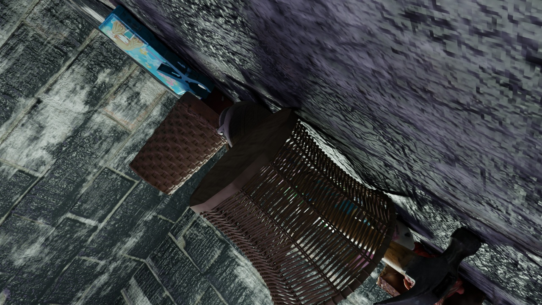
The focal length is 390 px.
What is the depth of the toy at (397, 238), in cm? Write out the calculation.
Edges: (357, 266), (403, 220)
Actual span ≈ 12.1 cm
Span in the image = √((403 − 357)² + (266 − 220)²) = 65 px
Distance from the camera = focal length × actual span ÷ span in the image = 390 × 12.1 ÷ 65 = 72.6 cm
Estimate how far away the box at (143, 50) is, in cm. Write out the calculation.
Edges: (108, 16), (194, 92)
Actual span ≈ 26.5 cm
Span in the image = √((194 − 108)² + (92 − 16)²) = 115 px
Distance from the camera = focal length × actual span ÷ span in the image = 390 × 26.5 ÷ 115 = 89.9 cm
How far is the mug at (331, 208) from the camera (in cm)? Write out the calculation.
Edges: (311, 183), (357, 221)
Actual span ≈ 13.6 cm
Span in the image = √((357 − 311)² + (221 − 183)²) = 60 px
Distance from the camera = focal length × actual span ÷ span in the image = 390 × 13.6 ÷ 60 = 88.4 cm
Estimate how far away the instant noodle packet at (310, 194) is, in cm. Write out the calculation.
Edges: (301, 171), (331, 209)
Actual span ≈ 13.7 cm
Span in the image = √((331 − 301)² + (209 − 171)²) = 48 px
Distance from the camera = focal length × actual span ÷ span in the image = 390 × 13.7 ÷ 48 = 111.3 cm
